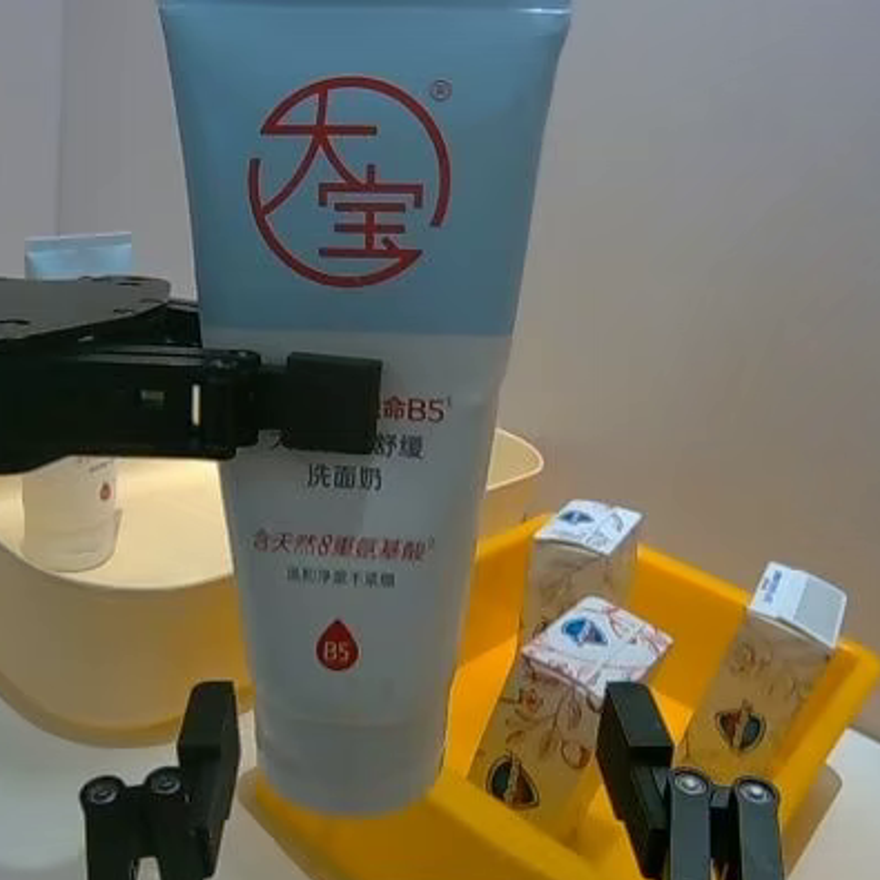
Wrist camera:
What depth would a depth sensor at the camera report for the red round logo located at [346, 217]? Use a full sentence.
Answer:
Along the camera's viewing axis, the red round logo located at [346, 217] is 0.142 meters out.
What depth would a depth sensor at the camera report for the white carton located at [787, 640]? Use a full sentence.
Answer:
Along the camera's viewing axis, the white carton located at [787, 640] is 0.339 meters out.
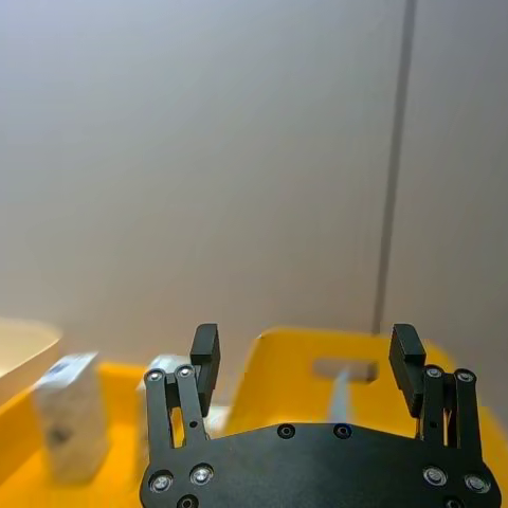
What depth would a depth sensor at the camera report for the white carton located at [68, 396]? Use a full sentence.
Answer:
Along the camera's viewing axis, the white carton located at [68, 396] is 0.357 meters out.
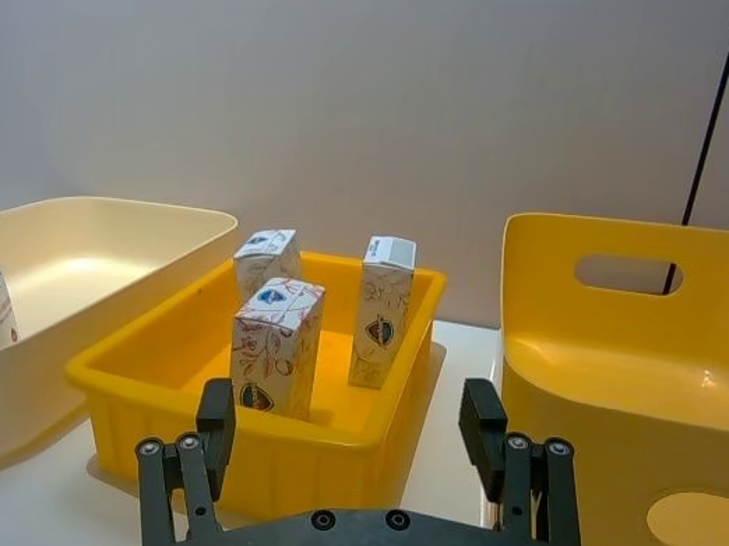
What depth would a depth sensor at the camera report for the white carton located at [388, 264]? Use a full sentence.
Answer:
Along the camera's viewing axis, the white carton located at [388, 264] is 0.371 meters out.
